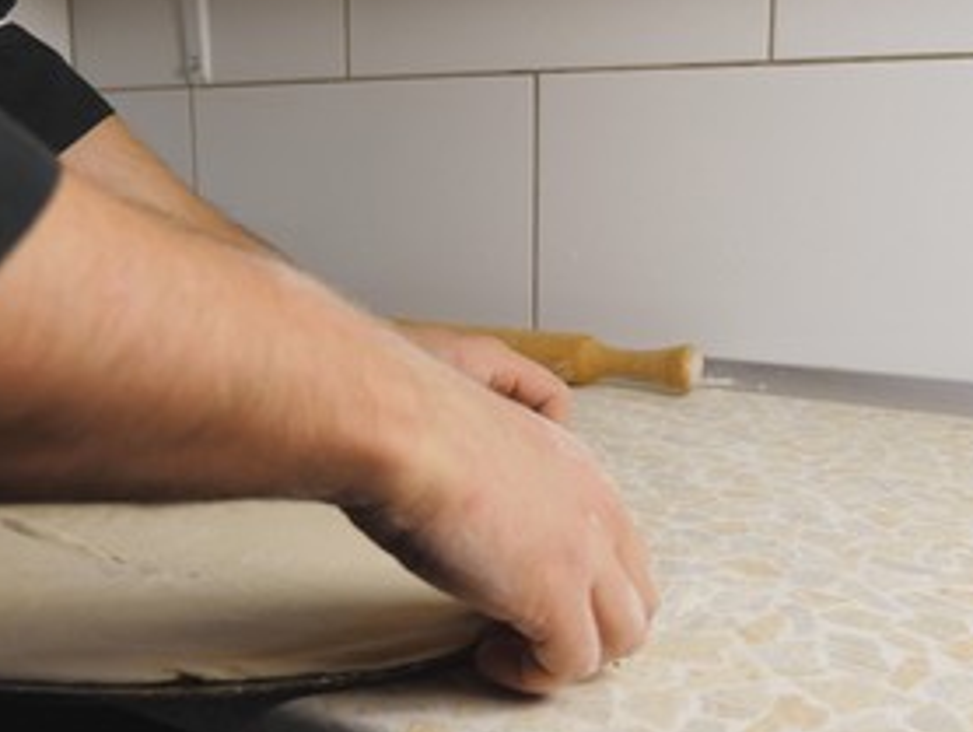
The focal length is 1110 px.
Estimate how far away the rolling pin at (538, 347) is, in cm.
88.1
